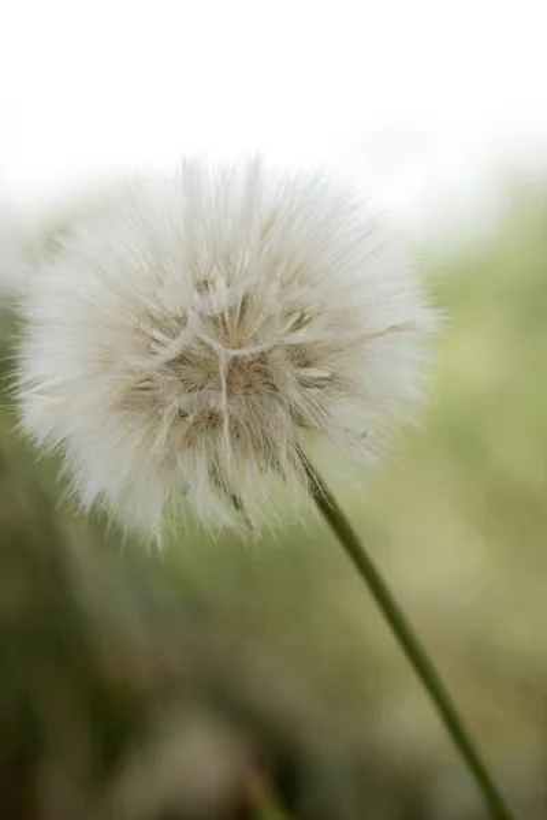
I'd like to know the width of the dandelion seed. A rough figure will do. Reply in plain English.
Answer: 4 cm, roughly.
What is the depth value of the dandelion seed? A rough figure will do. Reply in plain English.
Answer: 13 cm, roughly.
